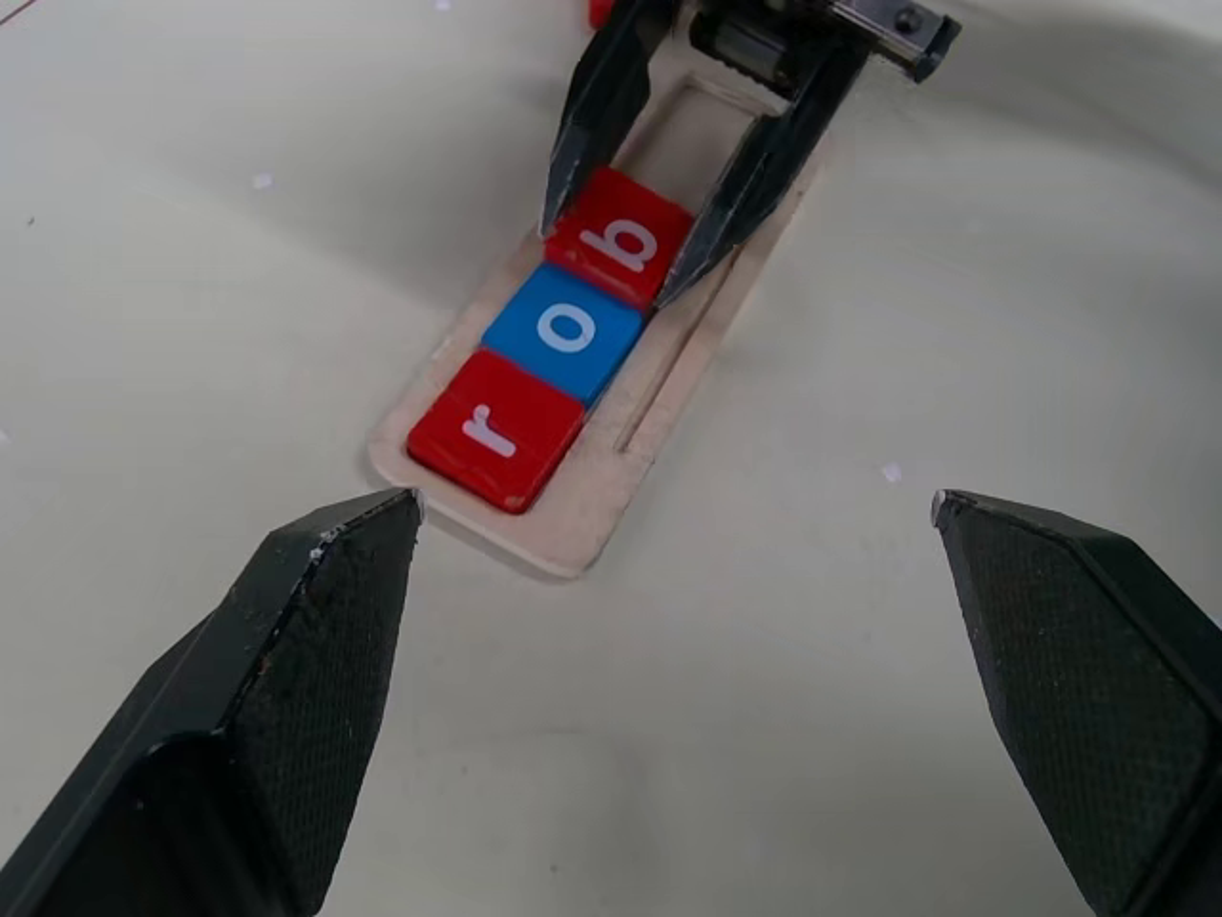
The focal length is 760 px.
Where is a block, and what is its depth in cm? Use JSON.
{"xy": [562, 329], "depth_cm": 18.6}
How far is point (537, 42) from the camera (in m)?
0.239
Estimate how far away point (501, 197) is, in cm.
21.3
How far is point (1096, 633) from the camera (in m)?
0.069
